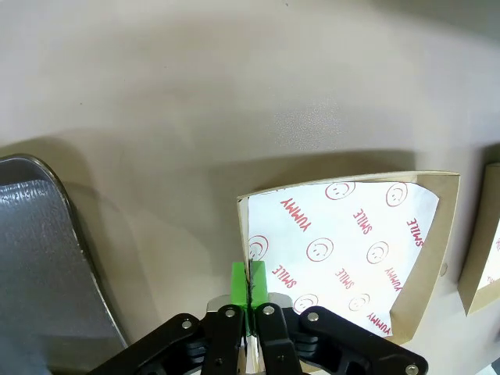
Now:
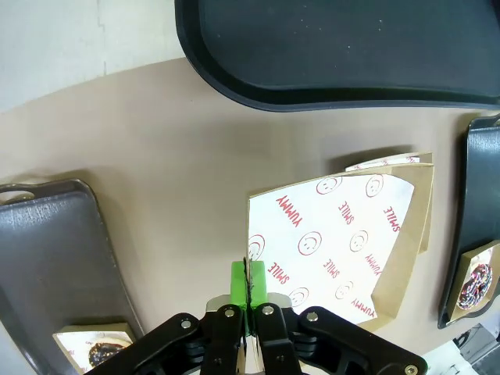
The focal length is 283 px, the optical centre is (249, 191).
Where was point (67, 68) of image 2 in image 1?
out of view
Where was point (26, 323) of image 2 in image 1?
out of view
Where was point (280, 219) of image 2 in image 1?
moved
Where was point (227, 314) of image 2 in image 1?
on the gripper
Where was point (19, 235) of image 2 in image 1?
out of view
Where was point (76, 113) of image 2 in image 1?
[45, 27]
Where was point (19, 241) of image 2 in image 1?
out of view
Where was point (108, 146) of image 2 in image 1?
[100, 88]
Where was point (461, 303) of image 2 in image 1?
out of view
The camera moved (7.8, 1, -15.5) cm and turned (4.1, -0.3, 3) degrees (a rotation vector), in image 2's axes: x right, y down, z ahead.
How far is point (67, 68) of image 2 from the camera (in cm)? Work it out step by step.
Same point in image 1: out of view, so can't triangulate
Estimated depth ≈ 25.7 cm
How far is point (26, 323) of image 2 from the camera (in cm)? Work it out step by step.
Same point in image 1: out of view, so can't triangulate
Estimated depth ≈ 33.2 cm
